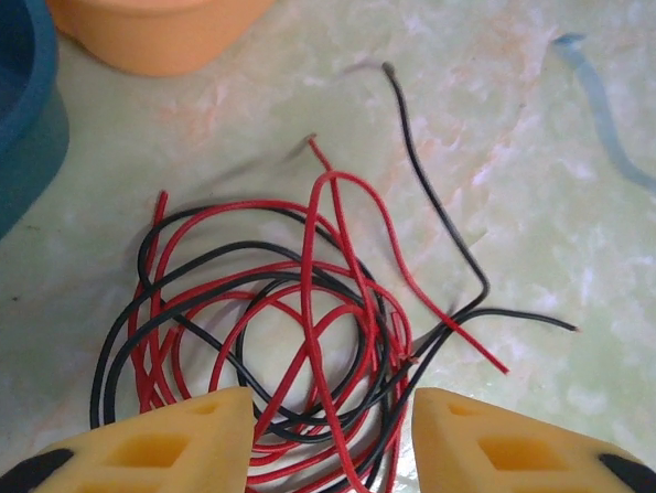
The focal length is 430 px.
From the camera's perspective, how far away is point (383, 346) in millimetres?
204

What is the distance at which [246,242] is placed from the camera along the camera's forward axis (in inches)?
7.88

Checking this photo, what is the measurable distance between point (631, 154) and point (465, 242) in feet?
0.481

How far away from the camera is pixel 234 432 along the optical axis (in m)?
0.077

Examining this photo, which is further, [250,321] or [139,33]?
[250,321]

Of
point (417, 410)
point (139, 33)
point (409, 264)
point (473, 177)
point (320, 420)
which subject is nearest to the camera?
point (417, 410)

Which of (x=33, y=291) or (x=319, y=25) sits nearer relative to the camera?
(x=33, y=291)

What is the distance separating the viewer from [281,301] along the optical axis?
20.3 cm

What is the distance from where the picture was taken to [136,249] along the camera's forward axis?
0.629 feet

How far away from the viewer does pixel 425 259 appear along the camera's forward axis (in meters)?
0.228

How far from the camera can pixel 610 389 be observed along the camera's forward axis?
0.790ft

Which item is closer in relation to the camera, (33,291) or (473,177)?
(33,291)

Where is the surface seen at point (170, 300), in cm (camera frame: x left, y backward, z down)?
(6.8, -18.7, 2.3)

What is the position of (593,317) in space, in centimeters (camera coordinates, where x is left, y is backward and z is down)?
(-15.4, -24.9, 4.1)

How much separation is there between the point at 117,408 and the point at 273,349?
0.224ft

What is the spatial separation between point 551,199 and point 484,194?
0.153ft

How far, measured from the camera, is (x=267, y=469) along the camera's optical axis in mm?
186

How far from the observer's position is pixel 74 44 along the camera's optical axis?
20.3cm

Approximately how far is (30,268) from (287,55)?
0.529 ft

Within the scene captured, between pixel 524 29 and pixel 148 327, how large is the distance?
0.951 feet

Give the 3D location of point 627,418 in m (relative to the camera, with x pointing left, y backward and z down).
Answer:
(-0.168, -0.240, 0.096)

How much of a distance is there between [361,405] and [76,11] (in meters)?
0.188

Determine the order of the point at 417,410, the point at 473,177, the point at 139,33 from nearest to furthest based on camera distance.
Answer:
1. the point at 417,410
2. the point at 139,33
3. the point at 473,177
